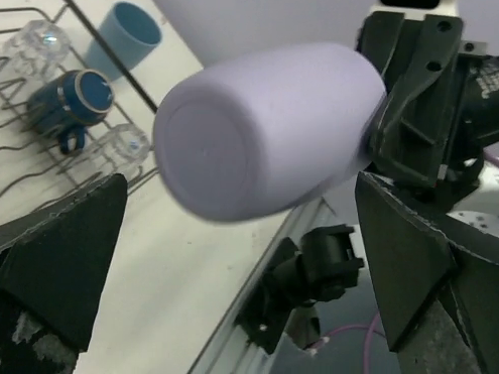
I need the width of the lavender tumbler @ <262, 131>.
6.4 cm.
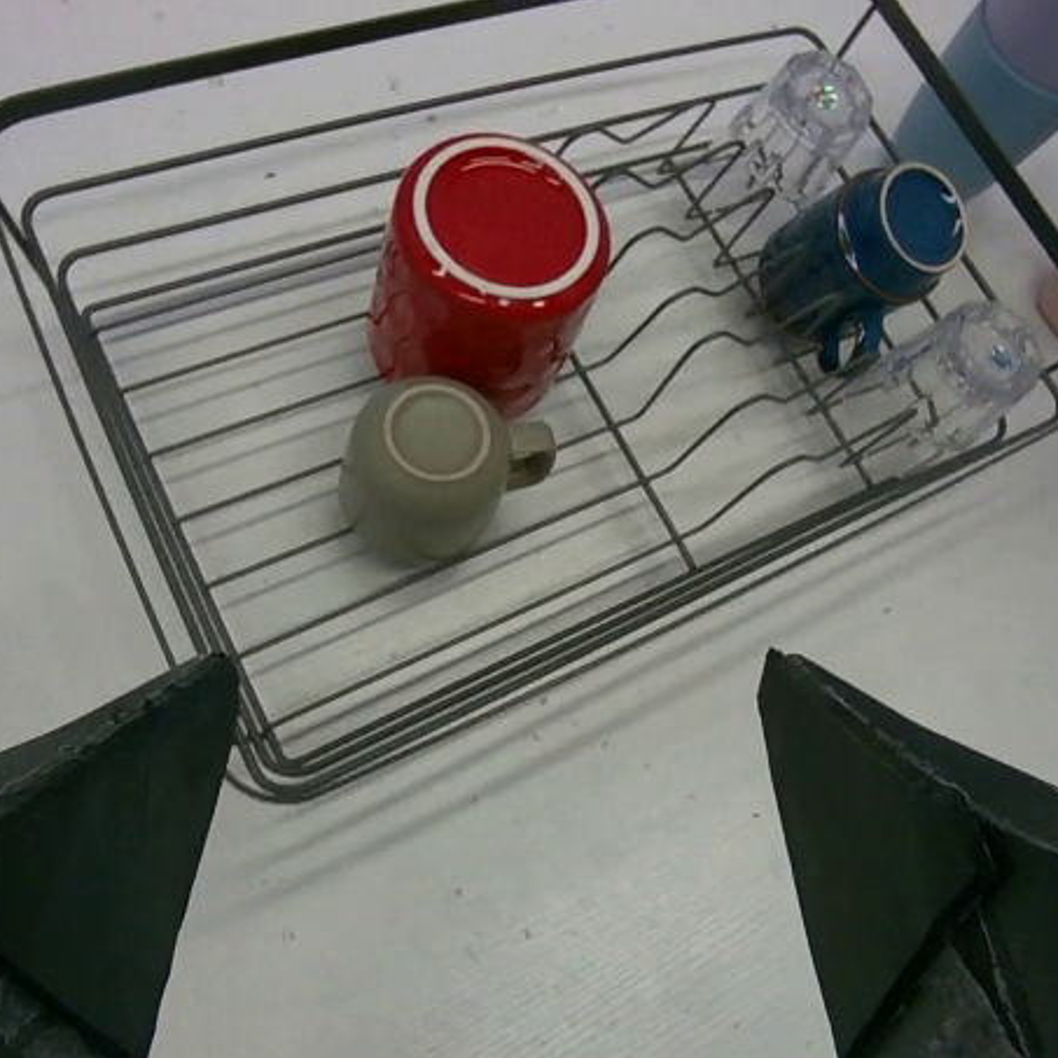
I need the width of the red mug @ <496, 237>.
8.0 cm.
